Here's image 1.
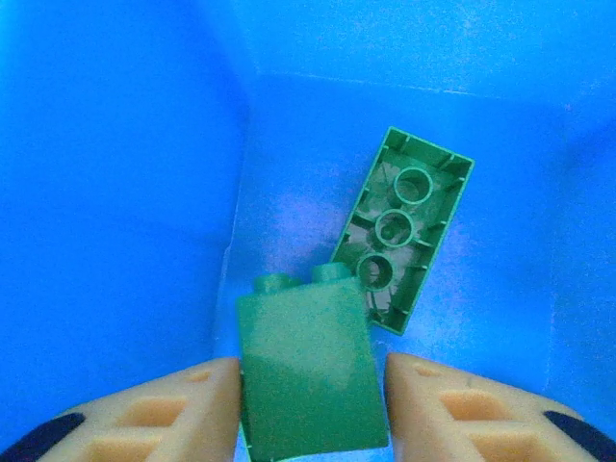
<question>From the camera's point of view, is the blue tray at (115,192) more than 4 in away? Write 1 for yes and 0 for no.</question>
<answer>0</answer>
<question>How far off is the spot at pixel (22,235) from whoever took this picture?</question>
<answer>2.0 in</answer>
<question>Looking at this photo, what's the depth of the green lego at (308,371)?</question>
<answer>3.5 in</answer>
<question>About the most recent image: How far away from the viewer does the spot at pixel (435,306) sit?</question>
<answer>5.6 in</answer>
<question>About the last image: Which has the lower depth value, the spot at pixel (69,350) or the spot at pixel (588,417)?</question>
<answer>the spot at pixel (69,350)</answer>
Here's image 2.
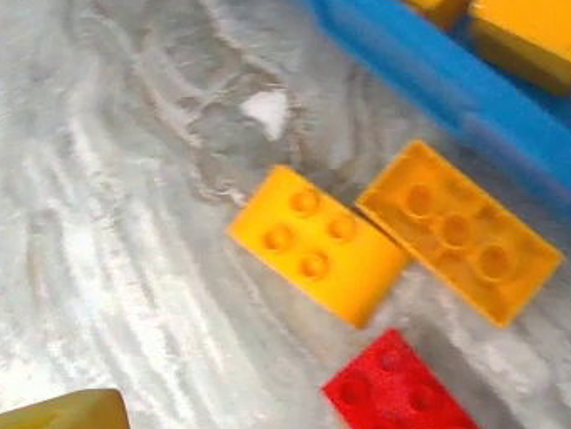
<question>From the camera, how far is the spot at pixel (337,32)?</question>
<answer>9.3 in</answer>
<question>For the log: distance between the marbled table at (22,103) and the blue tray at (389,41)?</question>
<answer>6.7 in</answer>
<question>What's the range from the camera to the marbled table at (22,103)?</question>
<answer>11.5 in</answer>
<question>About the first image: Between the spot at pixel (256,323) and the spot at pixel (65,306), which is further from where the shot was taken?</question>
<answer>the spot at pixel (256,323)</answer>
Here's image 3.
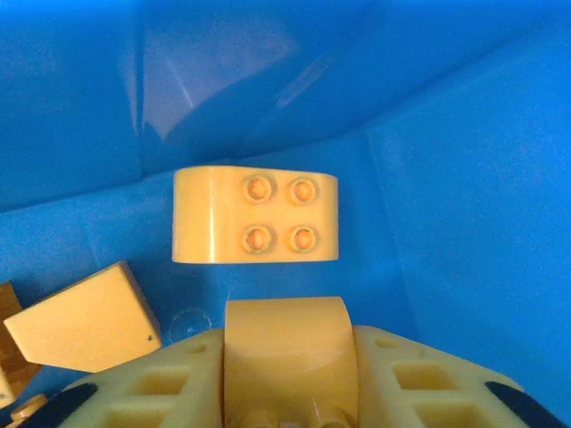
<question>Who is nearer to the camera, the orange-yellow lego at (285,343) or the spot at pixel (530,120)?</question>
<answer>the orange-yellow lego at (285,343)</answer>
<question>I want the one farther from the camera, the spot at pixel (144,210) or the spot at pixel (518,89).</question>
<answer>the spot at pixel (144,210)</answer>
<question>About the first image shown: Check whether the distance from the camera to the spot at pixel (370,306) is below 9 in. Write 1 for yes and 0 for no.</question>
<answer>1</answer>
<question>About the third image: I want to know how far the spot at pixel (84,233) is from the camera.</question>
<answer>5.0 in</answer>
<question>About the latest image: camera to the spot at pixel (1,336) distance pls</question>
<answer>3.7 in</answer>
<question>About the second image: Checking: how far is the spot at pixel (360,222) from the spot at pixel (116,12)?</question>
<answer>6.0 in</answer>
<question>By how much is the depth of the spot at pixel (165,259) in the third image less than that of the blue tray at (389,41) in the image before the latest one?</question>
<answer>2.6 in</answer>
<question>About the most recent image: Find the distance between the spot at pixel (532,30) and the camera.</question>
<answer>3.7 in</answer>
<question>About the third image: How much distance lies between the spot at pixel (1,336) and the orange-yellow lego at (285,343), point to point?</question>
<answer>3.1 in</answer>
